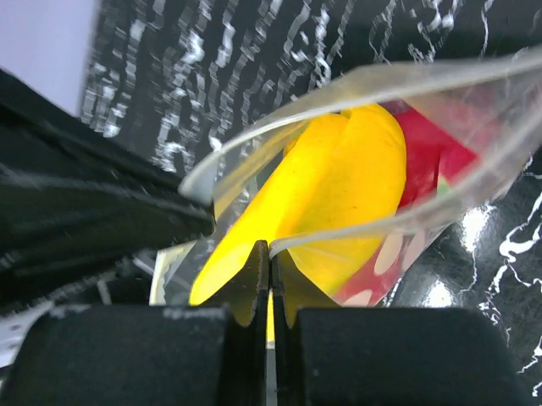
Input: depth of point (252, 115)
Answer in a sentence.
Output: That's 16.2 inches.
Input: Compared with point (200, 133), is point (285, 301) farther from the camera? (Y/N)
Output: N.
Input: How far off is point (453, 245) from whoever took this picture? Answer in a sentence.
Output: It's 12.4 inches away.
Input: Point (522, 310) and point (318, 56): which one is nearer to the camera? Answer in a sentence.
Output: Point (522, 310) sits closer.
